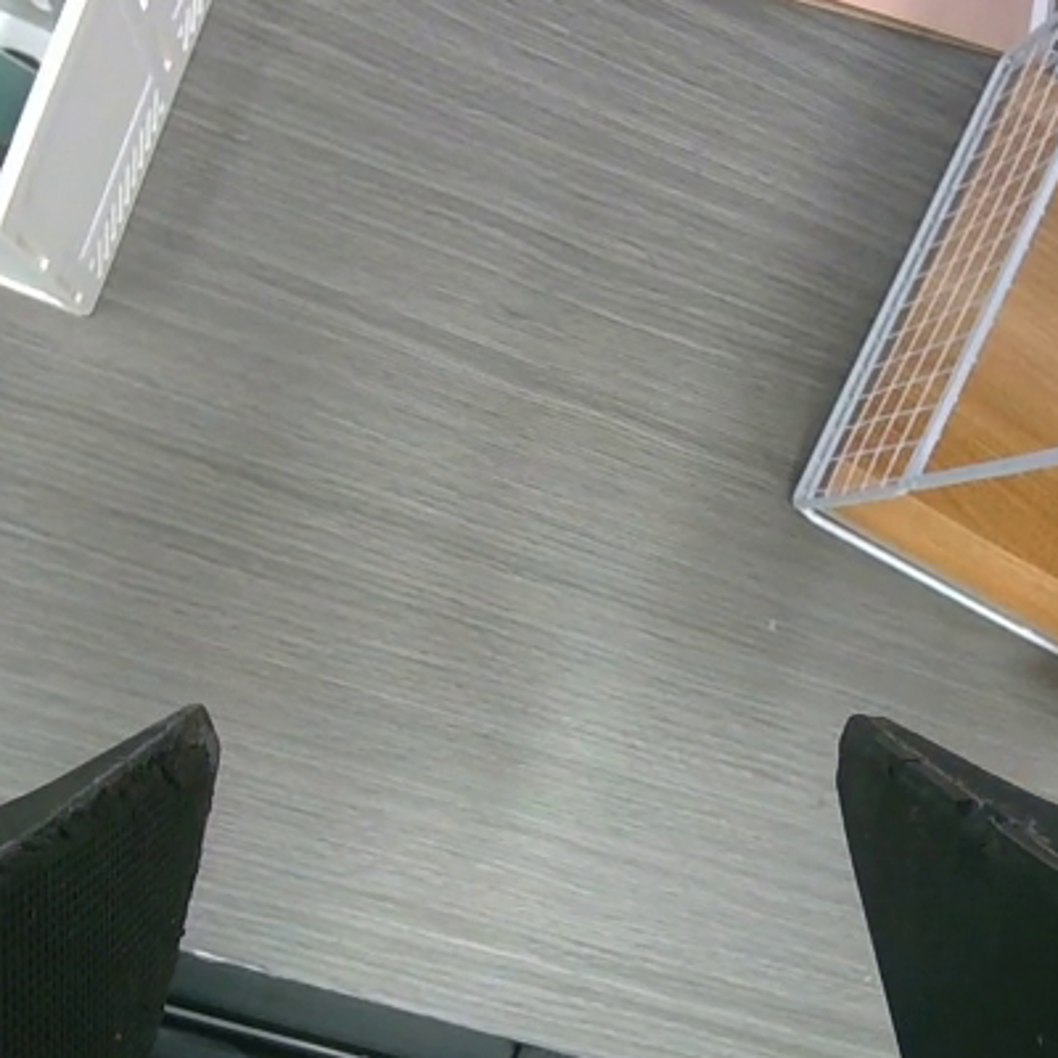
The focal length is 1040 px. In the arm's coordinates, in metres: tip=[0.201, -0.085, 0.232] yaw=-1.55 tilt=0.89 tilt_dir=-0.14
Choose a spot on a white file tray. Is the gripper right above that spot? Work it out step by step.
White file tray: pixel (3, 130)
Spot straight below the gripper: (418, 664)
Error right in the picture ≈ -0.114 m
Error up in the picture ≈ 0.143 m
Picture right, in the arm's axes = (cos(yaw), sin(yaw)) = (cos(-1.55), sin(-1.55)) = (0.021, -1.000)
Picture up, in the arm's axes = (-sin(yaw), cos(yaw)) = (1.000, 0.021)
Move = error right × picture right + error up × picture up = -0.114 × (0.021, -1.000) + 0.143 × (1.000, 0.021) = (0.141, 0.117) m
Target = tip + move = (0.201, -0.085) + (0.141, 0.117) = (0.342, 0.032) m
Length of the move = √(0.141² + 0.117²) = 0.183 m
Lined up (within 0.02 m)? 0.183 ≥ 0.02, so no
